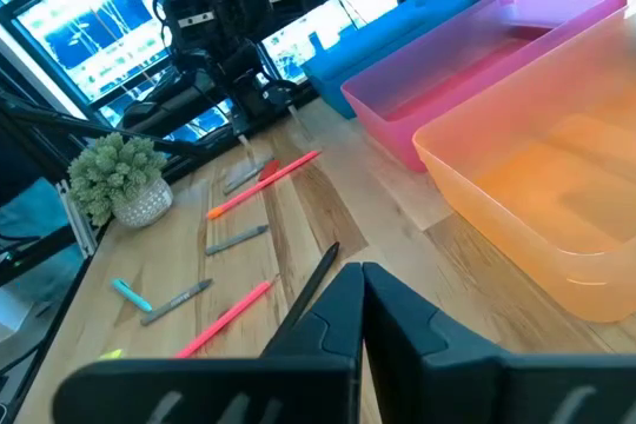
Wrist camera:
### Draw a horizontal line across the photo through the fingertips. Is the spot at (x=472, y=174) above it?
Yes.

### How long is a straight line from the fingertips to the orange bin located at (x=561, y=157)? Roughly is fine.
I'd put it at 28 centimeters.

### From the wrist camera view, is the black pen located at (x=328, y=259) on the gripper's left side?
yes

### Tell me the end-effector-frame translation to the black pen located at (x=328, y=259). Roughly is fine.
You'd move 1 centimeter to the left, 11 centimeters down and 22 centimeters forward.

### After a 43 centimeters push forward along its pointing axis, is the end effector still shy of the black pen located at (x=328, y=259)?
no

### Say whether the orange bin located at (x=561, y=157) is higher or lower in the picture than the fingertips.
The orange bin located at (x=561, y=157) is higher in the picture.

